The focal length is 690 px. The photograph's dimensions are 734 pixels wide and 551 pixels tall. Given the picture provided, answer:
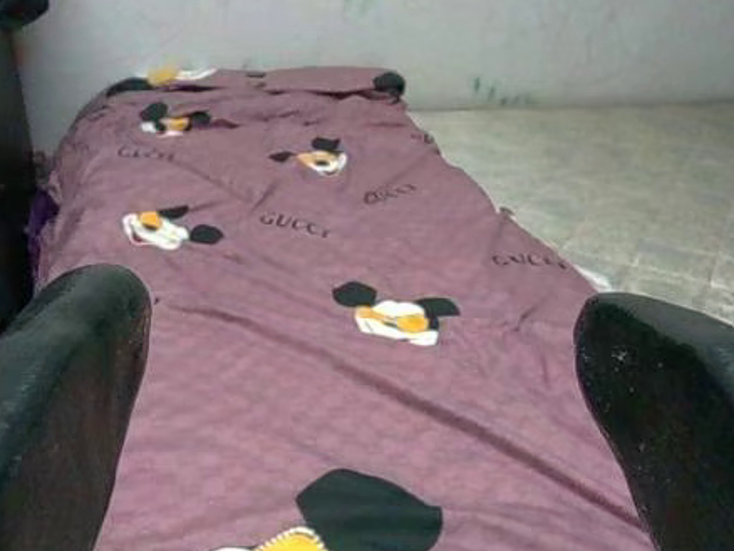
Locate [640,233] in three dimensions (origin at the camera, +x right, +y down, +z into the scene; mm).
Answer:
(405, -63, 1048)

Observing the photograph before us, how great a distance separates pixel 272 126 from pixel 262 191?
26.7cm

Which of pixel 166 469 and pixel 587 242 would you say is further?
pixel 587 242

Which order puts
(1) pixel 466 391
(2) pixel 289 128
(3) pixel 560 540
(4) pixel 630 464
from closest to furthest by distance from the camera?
(4) pixel 630 464, (3) pixel 560 540, (1) pixel 466 391, (2) pixel 289 128

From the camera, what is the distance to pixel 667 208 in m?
1.145

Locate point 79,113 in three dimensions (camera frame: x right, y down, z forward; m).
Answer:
(-0.565, -0.319, 1.299)

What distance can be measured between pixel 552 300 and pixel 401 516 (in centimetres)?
37.6

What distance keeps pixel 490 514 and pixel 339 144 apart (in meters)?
0.775

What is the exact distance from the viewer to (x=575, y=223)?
1.059 m

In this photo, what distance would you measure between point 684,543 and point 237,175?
101.2 centimetres

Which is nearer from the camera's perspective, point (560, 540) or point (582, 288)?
point (560, 540)

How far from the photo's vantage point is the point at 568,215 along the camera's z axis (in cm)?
108.3

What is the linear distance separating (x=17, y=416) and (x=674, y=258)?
1.029m

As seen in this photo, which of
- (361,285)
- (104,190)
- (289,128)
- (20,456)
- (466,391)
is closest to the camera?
(20,456)

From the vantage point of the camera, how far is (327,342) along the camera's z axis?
705 mm

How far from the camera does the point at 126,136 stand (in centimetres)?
113.6

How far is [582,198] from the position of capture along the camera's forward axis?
1151mm

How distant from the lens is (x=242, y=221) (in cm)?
92.6

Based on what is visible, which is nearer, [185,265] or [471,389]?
[471,389]

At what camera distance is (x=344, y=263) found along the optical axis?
85.2 centimetres

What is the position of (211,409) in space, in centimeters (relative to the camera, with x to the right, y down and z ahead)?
(-14.0, 12.0, 60.9)

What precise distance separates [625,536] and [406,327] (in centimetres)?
29.8

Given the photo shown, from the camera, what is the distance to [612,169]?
1289mm
